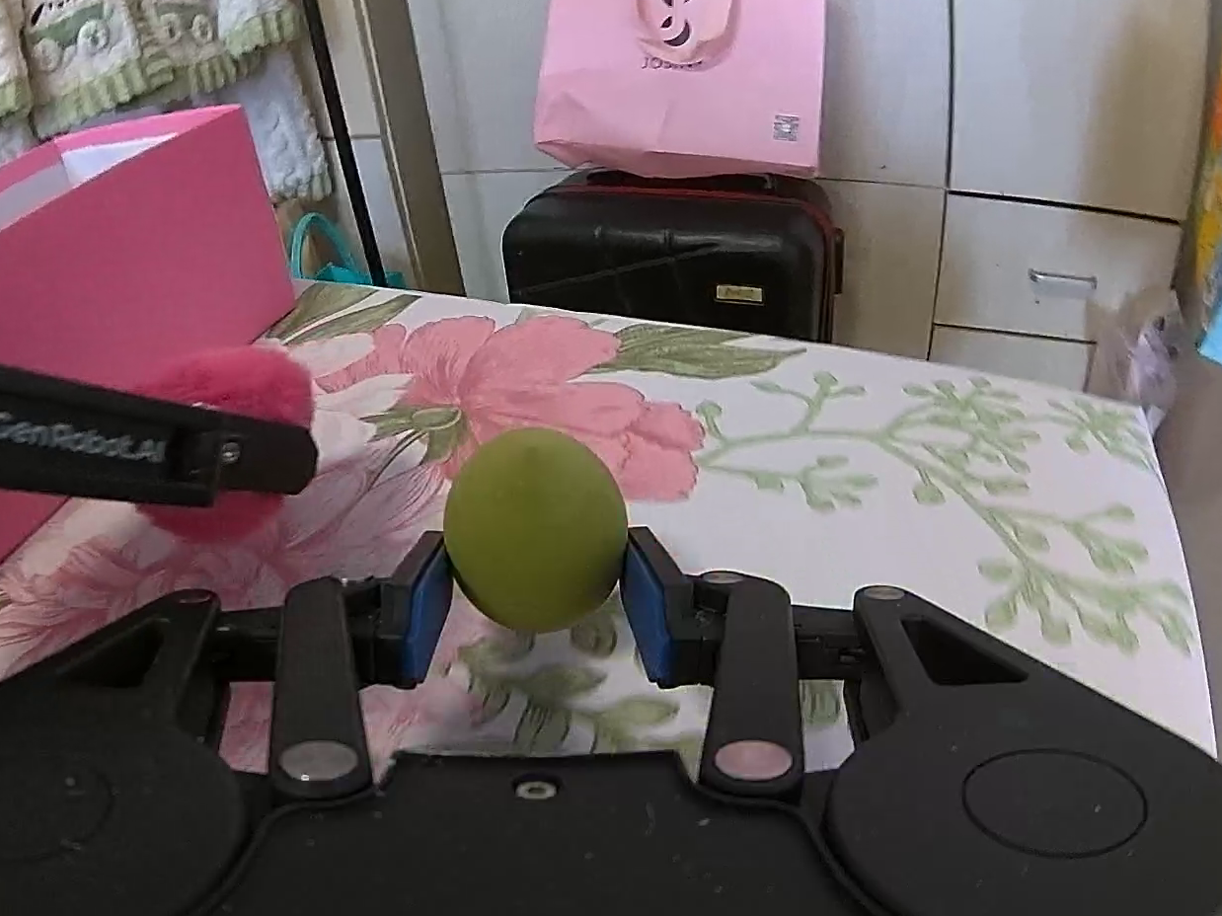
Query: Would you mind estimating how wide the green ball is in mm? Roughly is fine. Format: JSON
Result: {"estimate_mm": 33}
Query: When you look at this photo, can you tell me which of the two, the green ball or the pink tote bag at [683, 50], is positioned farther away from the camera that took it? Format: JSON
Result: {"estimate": "pink tote bag"}
